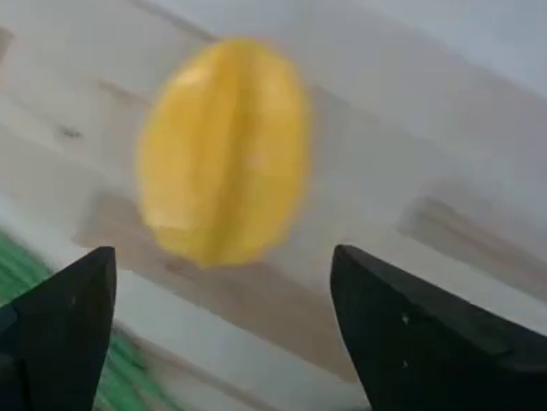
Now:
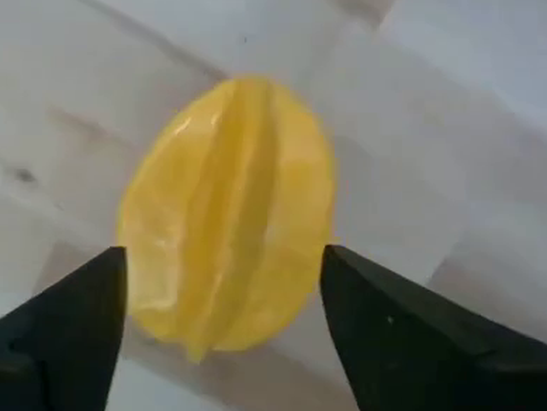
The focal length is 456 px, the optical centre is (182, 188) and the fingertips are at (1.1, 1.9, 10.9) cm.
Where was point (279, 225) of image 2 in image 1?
[262, 157]
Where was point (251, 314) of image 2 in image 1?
[245, 230]
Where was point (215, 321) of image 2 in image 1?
[217, 239]
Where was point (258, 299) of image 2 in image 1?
[250, 216]
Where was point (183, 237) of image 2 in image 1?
[188, 170]
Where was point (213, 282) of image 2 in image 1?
[212, 204]
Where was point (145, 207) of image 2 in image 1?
[158, 146]
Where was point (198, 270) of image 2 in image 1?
[201, 197]
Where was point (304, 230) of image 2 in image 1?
[282, 160]
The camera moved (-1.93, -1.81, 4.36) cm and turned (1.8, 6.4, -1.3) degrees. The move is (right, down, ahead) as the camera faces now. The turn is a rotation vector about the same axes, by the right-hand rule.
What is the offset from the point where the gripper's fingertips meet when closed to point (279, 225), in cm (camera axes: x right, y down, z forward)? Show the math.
Match in image 1: (262, 157)
Lens distortion: small
Corrected for the turn = (262, 157) rotated by (-1.8, -6.4, 1.3) degrees = (211, 173)
Shift in x = 211 - 279 = -68 px
Pixels from centre = 211 - 182 = 29 px
Depth = (focal length × move right - pixels from centre × move ahead) / shift = (456 × (-1.93) - 29 × 4.36) / (-68) = (-880.08 - 126.44) / (-68) = -1006.52 / (-68) = 14.8 cm
Right of the camera = (x - centre x) × depth / focal length = (279 - 182) × 14.8 / 456 = 3.1 cm
Down from the camera = (y - centre y) × depth / focal length = (225 - 188) × 14.8 / 456 = 1.2 cm
Offset = (right, down, depth) - fingertips = (3.1, 1.2, 14.8) - (1.1, 1.9, 10.9) = (2.0, -0.7, 3.9) cm
Would the fingertips close on that exact spot? no
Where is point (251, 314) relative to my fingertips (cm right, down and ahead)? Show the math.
Match in image 1: (245, 230)
Lens distortion: small
Corrected for the turn = (245, 230) rotated by (-1.8, -6.4, 1.3) degrees = (193, 245)
Shift in y = 245 - 314 = -69 px
Pixels from centre = 245 - 188 = 57 px
Depth = (focal length × move down - pixels from centre × move ahead) / shift = (456 × (-1.81) - 57 × 4.36) / (-69) = (-825.36 - 248.52) / (-69) = -1073.88 / (-69) = 15.6 cm
Right of the camera = (x - centre x) × depth / focal length = (251 - 182) × 15.6 / 456 = 2.4 cm
Down from the camera = (y - centre y) × depth / focal length = (314 - 188) × 15.6 / 456 = 4.3 cm
Offset = (right, down, depth) - fingertips = (2.4, 4.3, 15.6) - (1.1, 1.9, 10.9) = (1.3, 2.4, 4.7) cm
Would the fingertips close on that exact spot? no
